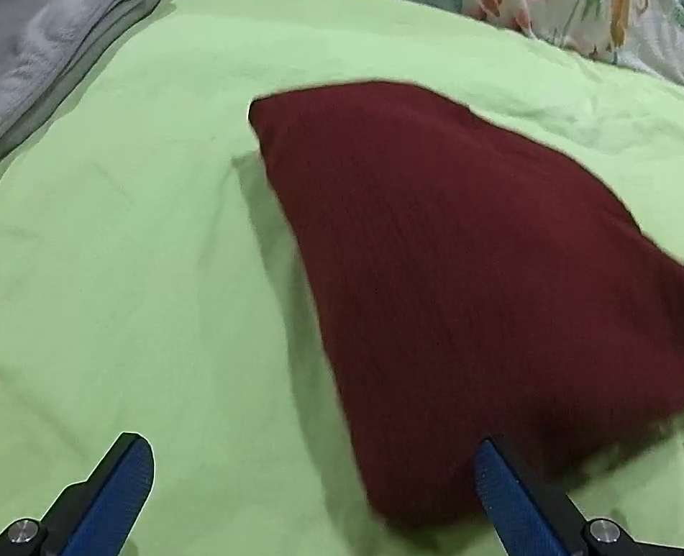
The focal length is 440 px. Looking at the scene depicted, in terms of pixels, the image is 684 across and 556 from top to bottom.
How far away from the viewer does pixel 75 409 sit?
17.5 cm

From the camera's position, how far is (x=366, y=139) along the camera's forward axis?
0.700ft

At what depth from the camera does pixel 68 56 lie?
33.6 cm

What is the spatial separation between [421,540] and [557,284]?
4.63 inches

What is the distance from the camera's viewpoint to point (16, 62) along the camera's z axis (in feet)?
1.01

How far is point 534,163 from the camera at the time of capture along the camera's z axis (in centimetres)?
27.7

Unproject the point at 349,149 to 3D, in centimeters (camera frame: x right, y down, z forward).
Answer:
(0.4, -6.2, 21.0)

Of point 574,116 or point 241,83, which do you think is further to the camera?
point 574,116

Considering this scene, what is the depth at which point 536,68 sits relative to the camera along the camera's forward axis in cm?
46.5

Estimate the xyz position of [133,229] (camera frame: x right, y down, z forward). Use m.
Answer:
(-0.126, -0.031, 0.252)

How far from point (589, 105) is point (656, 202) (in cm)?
15.1

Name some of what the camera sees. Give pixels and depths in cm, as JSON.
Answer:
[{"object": "light green sheet", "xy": [104, 336], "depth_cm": 20.3}, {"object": "dark red ribbed knit garment", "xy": [478, 293], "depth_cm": 15.4}]

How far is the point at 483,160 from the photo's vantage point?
0.733 ft

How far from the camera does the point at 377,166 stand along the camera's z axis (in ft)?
0.65

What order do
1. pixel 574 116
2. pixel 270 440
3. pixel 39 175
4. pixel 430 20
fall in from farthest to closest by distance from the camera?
pixel 430 20, pixel 574 116, pixel 39 175, pixel 270 440

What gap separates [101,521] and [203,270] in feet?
0.57

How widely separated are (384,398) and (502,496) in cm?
5.9

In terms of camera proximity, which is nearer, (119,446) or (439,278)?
(119,446)
